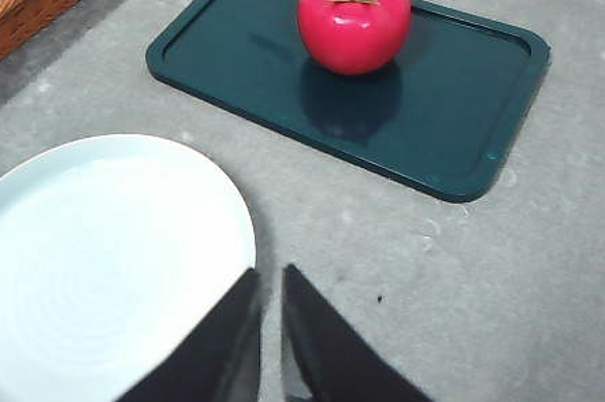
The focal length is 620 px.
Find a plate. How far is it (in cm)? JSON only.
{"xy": [73, 276], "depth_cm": 36.2}
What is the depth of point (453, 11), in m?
0.475
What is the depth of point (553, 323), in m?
0.330
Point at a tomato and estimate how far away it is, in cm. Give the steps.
Location: (353, 4)
Endpoints: (297, 13), (409, 13)
Apparent span = 409 − 297 = 112 px
Real span ≈ 7.5 cm
Depth = focal length × real span / apparent span = 620 × 7.5 / 112 = 41.5 cm
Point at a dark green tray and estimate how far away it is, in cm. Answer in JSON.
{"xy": [431, 121], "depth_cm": 41.4}
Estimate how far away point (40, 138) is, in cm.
43.5
